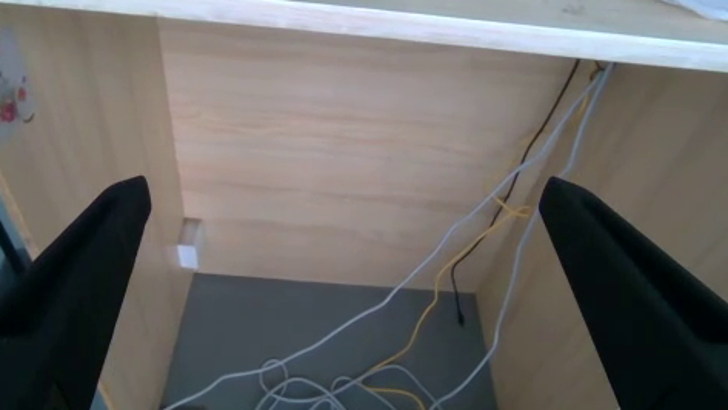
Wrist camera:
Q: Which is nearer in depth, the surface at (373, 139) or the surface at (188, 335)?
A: surface at (373, 139)
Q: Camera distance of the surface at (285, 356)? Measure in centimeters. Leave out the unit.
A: 116.6
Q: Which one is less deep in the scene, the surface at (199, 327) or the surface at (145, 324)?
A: surface at (145, 324)
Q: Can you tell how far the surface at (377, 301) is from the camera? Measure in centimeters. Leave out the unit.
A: 129.9
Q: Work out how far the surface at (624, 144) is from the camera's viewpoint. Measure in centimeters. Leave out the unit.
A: 82.2
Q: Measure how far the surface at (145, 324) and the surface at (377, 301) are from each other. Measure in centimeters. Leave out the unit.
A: 60.2
